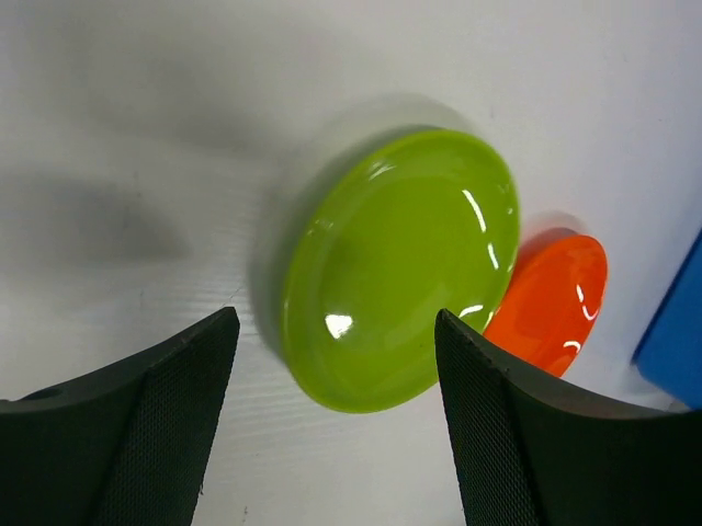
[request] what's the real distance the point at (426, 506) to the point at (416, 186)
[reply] 0.288 m
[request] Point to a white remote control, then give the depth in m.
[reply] White remote control not visible
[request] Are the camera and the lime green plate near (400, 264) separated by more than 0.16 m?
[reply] Yes
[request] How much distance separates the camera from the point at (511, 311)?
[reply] 0.298 m
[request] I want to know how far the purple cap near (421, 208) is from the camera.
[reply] Not visible
